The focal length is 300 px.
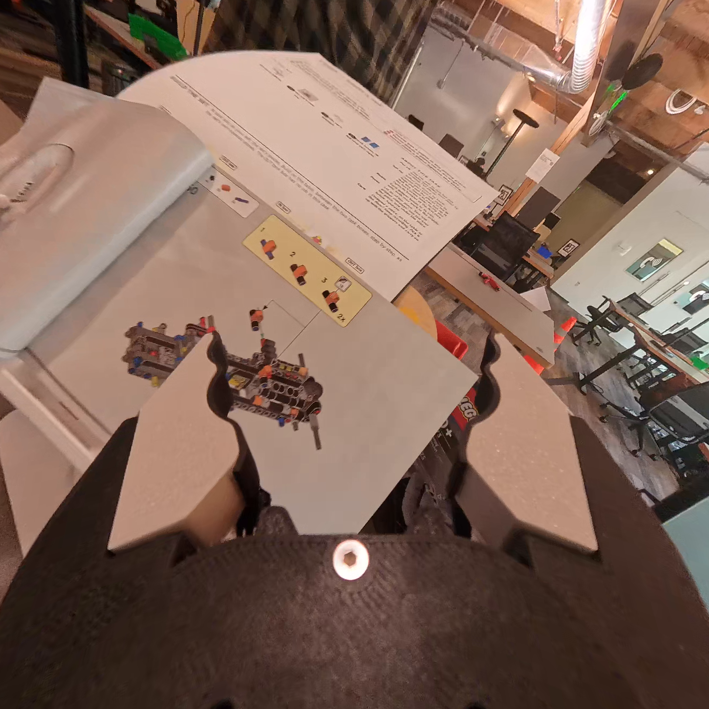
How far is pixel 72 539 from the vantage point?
5.5 cm

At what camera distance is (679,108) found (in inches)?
170.99

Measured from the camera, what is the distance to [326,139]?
271 millimetres

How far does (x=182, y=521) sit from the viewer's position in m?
0.06

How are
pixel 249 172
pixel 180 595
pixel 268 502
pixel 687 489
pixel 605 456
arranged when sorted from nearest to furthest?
pixel 180 595, pixel 605 456, pixel 268 502, pixel 249 172, pixel 687 489

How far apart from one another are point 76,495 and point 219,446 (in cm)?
2.8

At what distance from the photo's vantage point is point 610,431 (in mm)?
3099

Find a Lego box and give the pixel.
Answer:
(466, 410)

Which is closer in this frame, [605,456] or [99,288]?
[605,456]

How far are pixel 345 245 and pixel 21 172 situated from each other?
0.818 ft

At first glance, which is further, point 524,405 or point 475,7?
point 475,7

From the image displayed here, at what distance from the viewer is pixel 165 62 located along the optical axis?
188.9 cm

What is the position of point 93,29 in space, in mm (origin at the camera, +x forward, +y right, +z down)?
(2648, -2319, -2894)

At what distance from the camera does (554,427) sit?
0.08 m

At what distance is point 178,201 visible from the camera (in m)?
0.22

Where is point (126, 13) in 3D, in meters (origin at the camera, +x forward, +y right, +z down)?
(4.064, -3.120, -4.664)

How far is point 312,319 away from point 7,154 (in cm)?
32.5

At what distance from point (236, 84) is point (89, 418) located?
0.30 m
